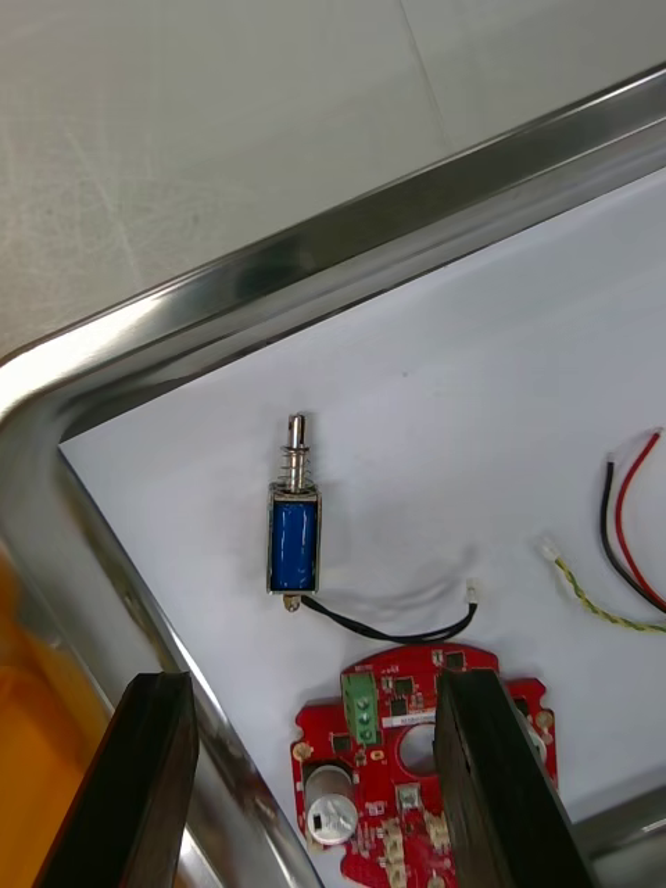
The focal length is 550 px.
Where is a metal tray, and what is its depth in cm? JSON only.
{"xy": [70, 569], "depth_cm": 15.2}
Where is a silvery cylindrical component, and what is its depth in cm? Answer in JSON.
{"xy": [329, 797], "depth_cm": 16.7}
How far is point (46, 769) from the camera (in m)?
0.16
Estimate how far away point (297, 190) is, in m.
0.15
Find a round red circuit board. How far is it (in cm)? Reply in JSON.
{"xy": [401, 827], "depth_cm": 18.4}
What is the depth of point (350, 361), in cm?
16.1
